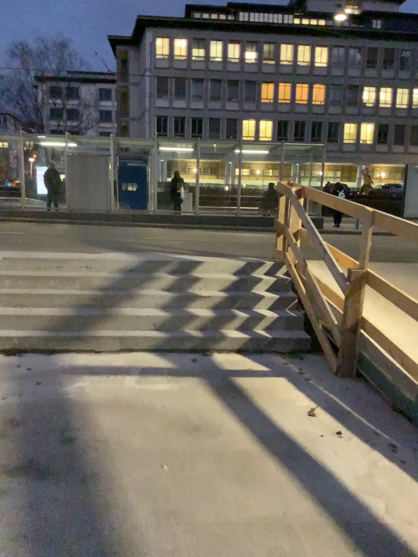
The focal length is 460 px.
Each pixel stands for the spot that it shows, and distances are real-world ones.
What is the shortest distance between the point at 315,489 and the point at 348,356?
1866 millimetres

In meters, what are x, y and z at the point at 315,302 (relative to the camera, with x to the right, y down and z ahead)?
(1.14, 0.32, 4.89)

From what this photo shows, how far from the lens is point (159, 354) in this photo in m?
4.72

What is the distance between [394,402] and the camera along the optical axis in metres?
3.58

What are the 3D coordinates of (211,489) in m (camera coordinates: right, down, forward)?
(0.02, 1.15, 2.45)

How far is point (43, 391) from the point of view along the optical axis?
3688 millimetres

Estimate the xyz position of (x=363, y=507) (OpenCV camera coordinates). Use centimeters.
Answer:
(79, 119, 234)

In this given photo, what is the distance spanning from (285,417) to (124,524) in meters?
1.57

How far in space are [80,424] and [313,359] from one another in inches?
99.5

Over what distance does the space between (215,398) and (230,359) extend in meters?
1.01

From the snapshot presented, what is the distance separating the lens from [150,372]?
4.23m

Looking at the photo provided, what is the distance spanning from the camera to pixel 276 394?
12.6 ft

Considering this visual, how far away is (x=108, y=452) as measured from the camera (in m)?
2.79

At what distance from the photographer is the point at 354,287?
4.02 meters

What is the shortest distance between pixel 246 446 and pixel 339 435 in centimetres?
67

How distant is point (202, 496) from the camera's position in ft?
7.84

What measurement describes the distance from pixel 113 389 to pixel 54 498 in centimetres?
147

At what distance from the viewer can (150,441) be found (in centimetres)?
294
